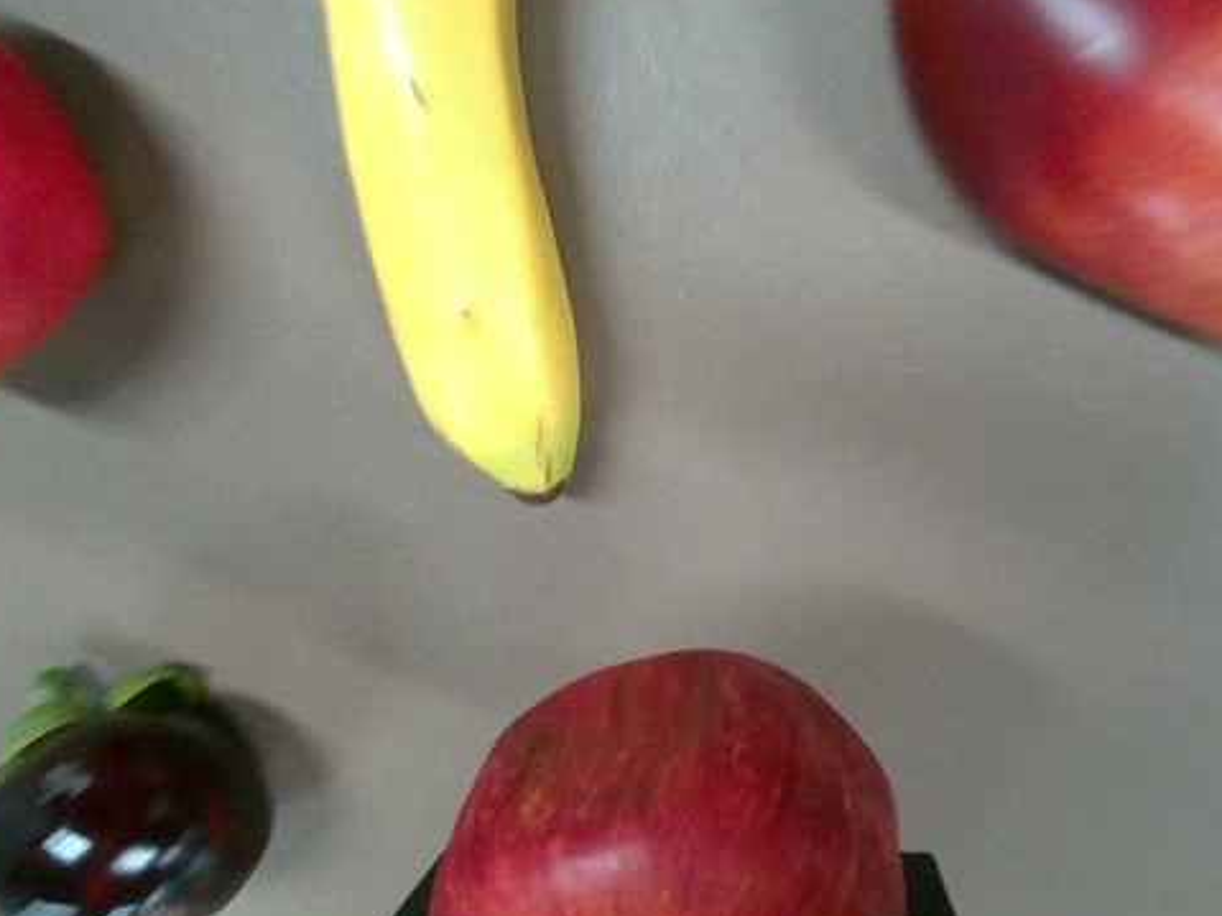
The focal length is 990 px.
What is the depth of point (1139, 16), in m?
0.145
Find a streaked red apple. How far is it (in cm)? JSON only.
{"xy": [16, 230], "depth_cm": 18.2}
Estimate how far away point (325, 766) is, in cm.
26.2
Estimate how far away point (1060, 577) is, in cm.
23.2
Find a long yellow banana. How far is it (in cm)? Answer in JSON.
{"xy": [419, 1], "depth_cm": 16.7}
